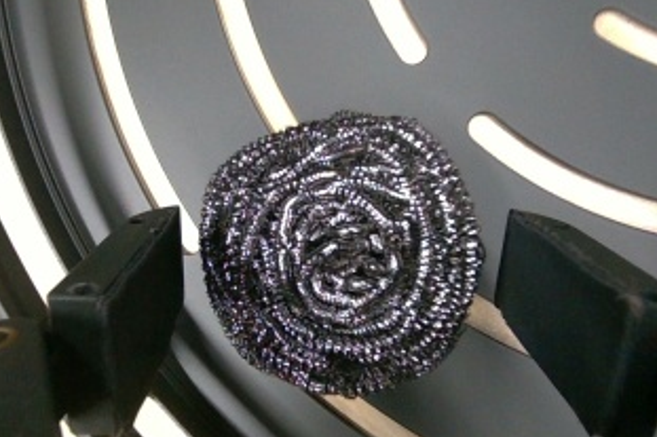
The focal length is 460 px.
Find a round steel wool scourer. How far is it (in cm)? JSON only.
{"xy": [341, 248], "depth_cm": 9.9}
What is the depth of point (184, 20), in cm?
13.4
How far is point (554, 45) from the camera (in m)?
0.120
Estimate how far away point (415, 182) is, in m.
0.098
